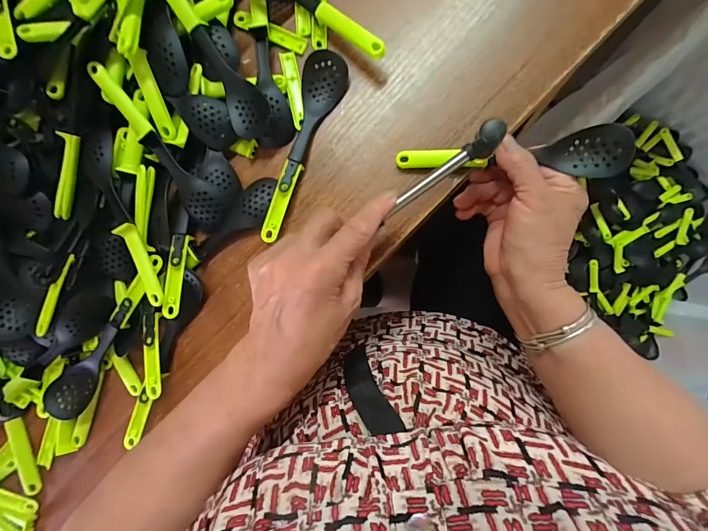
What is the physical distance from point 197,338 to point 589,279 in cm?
81.5

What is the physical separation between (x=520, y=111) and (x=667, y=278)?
0.84 m

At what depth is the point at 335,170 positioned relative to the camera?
0.33 meters

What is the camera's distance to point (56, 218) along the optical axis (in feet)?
1.09

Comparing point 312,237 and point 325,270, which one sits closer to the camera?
point 325,270

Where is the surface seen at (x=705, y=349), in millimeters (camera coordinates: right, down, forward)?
(905, 217, 916)

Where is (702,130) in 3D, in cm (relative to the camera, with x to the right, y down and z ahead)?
(72.0, -27.9, 73.5)

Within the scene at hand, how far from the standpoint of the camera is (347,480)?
0.642 feet

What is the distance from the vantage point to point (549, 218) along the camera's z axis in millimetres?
272

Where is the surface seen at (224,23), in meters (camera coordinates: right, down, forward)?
(-0.120, -0.224, 0.329)

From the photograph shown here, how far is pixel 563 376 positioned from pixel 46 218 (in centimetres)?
47.7

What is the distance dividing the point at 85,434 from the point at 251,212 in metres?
0.28

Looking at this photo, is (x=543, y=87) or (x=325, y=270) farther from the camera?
(x=543, y=87)

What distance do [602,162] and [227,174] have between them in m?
0.32

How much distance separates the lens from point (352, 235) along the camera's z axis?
243 millimetres

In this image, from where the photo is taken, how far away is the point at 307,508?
0.19 m

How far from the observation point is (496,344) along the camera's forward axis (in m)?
0.40

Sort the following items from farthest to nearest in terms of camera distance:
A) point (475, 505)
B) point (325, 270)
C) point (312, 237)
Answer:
point (312, 237) → point (325, 270) → point (475, 505)

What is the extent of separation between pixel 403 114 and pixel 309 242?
16.3 cm

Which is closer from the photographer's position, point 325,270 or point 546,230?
point 325,270

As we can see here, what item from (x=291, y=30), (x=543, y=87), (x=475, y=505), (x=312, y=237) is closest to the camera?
(x=475, y=505)

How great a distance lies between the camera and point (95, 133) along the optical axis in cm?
32.8

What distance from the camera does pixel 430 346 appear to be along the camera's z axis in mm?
344
